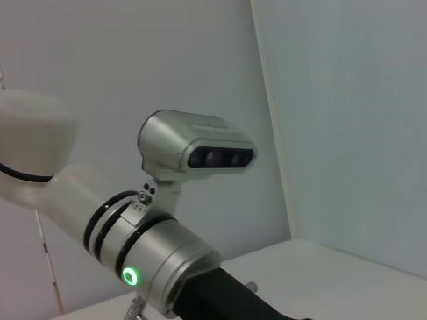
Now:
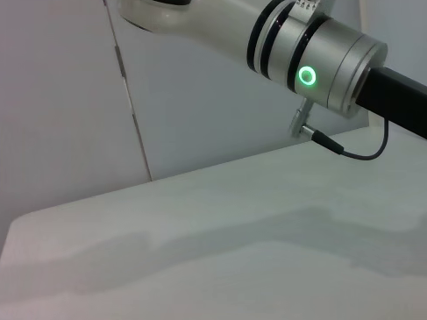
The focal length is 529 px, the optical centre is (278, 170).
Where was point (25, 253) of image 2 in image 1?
out of view
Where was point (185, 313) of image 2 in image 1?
out of view
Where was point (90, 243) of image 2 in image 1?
out of view
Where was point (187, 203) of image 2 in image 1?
out of view
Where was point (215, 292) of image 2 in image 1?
out of view
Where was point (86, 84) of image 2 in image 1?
out of view
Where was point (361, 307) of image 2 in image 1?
out of view
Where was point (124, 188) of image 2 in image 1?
out of view
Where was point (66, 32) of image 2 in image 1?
out of view
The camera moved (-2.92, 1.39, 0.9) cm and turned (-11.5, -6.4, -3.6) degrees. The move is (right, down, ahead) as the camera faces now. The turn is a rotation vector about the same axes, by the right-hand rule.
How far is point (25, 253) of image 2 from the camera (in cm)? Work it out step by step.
In image 1: out of view, so can't triangulate
Estimated depth ≈ 60.8 cm
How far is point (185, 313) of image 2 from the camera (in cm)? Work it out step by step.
In image 1: out of view, so can't triangulate
Estimated depth ≈ 45.9 cm
